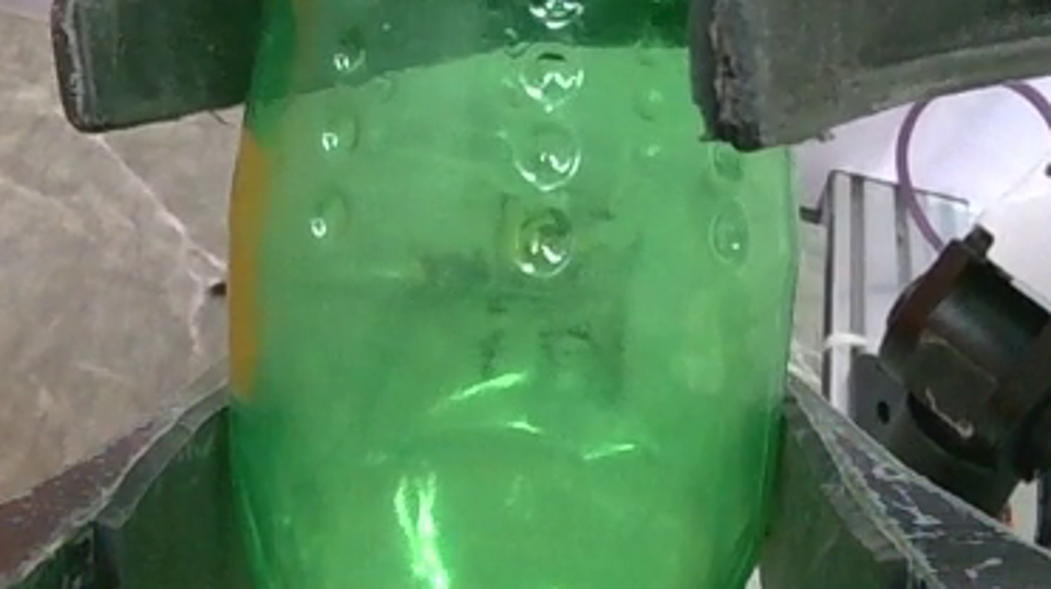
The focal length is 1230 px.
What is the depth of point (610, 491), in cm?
11.2
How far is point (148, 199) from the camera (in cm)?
67.1
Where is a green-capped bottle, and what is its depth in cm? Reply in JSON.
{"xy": [508, 253], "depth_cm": 10.8}
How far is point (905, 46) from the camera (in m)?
0.117
